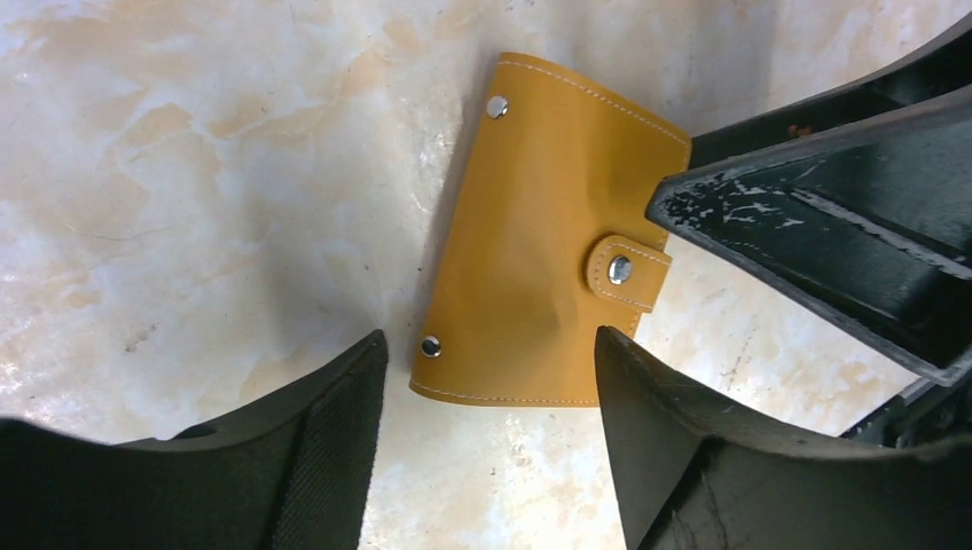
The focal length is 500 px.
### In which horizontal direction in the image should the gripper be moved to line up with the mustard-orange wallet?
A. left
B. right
B

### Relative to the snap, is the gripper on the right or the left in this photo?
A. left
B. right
A

